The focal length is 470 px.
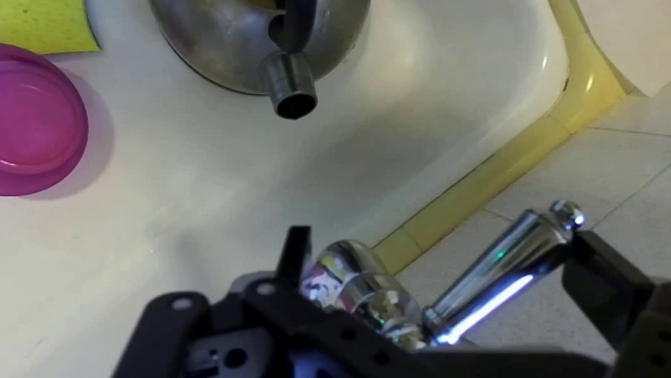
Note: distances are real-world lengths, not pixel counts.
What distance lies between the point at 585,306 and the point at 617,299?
0.017 m

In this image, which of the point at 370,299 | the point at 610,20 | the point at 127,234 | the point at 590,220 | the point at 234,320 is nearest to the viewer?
the point at 234,320

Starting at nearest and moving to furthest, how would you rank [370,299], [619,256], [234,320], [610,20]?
[234,320] → [619,256] → [370,299] → [610,20]

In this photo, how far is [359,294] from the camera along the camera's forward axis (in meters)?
0.177

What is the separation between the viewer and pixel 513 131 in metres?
0.394

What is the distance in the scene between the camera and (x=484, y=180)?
0.383 metres

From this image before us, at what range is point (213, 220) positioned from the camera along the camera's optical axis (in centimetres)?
47.6

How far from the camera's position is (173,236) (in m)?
0.470

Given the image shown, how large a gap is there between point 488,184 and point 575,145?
0.073 m

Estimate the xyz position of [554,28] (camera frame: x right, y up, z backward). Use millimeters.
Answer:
(178, 130, -377)

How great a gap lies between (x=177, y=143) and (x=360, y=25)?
0.672ft

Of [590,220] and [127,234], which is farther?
[127,234]

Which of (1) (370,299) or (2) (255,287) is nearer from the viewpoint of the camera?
(2) (255,287)

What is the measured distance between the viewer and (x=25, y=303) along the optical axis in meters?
0.447

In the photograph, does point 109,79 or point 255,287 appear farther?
point 109,79

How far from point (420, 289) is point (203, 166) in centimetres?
25.0

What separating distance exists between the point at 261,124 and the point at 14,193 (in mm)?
218

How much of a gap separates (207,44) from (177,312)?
0.305 m

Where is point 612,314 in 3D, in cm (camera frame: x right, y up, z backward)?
(7.7, -3.5, -12.8)

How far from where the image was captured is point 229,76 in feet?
1.280

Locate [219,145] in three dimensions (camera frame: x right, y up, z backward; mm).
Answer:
(-114, 43, -464)

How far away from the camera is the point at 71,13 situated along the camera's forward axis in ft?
1.295

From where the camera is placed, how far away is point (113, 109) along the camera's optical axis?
0.433m
